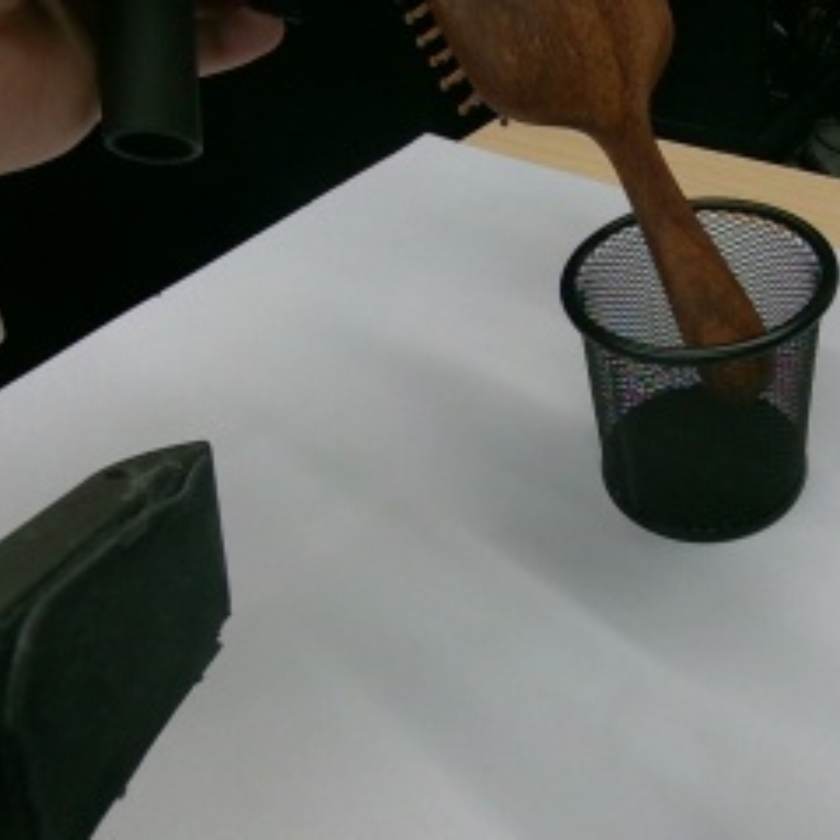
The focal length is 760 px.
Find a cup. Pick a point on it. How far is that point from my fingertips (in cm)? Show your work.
Where the fingertips would meet: at (583, 463), depth ≈ 11.2 cm
Cup: at (701, 449), depth ≈ 25.9 cm
Forward = object depth - fingertip depth = 25.9 - 11.2 = 14.7 cm
Right of the fingertips ≈ 5.2 cm
Down from the fingertips ≈ 0.4 cm
Total distance = sqrt(forward^2 + right^2 + down^2) = sqrt(14.7^2 + 5.2^2 + 0.4^2) = 15.6 cm
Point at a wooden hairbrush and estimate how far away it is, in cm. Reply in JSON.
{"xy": [558, 61], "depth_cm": 22.2}
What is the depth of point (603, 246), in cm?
27.8
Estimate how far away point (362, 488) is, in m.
0.346
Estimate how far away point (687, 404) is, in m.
0.243
